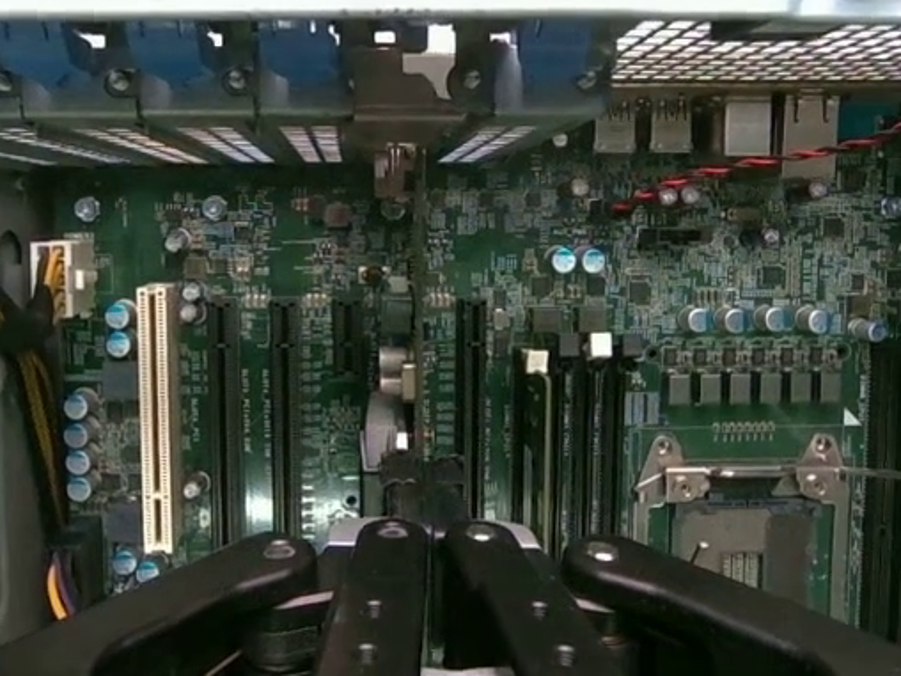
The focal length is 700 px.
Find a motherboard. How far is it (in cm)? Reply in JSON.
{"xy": [648, 371], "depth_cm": 23.6}
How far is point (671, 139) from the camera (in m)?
0.22
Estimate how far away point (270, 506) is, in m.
0.23
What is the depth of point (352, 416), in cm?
23.4
